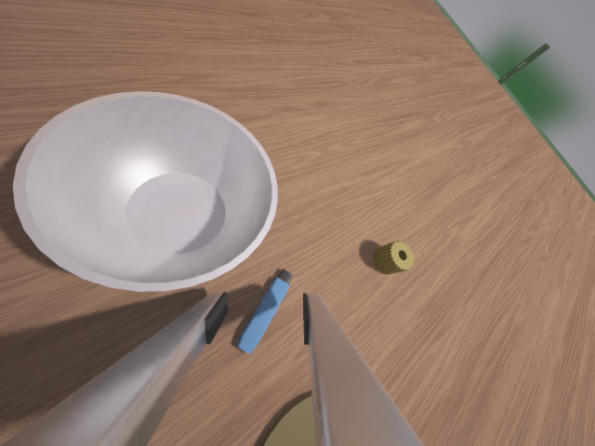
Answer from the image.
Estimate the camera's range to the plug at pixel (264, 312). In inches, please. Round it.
5 in or so.
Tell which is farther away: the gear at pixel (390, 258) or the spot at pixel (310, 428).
Farther: the gear at pixel (390, 258)
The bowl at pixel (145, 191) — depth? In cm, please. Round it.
Depth: 12 cm.
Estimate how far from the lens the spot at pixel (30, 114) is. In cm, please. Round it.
Approximately 12 cm.
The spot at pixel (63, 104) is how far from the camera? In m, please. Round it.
About 0.13 m from the camera.
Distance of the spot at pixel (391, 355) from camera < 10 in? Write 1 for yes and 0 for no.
1
